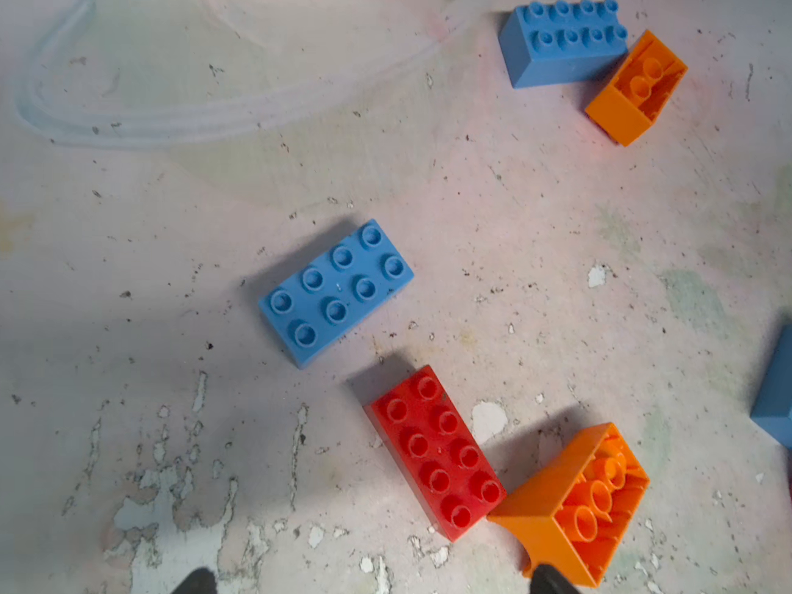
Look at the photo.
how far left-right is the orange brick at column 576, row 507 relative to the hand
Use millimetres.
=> About 85 millimetres to the right, I think.
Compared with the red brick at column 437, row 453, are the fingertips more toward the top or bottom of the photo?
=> The fingertips are nearer the bottom of the photo than the red brick at column 437, row 453.
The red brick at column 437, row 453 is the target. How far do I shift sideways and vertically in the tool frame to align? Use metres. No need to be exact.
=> Move the gripper 0.03 metres to the right and 0.03 metres down.
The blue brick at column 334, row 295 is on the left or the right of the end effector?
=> I'm going with left.
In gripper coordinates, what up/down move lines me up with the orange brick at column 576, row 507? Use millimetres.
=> Move 47 millimetres down.
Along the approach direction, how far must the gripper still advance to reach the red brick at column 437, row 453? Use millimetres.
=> Roughly 72 millimetres.
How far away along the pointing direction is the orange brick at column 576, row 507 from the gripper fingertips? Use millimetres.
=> Estimated 61 millimetres.
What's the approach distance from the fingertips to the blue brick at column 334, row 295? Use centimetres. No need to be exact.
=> Approximately 10 centimetres.
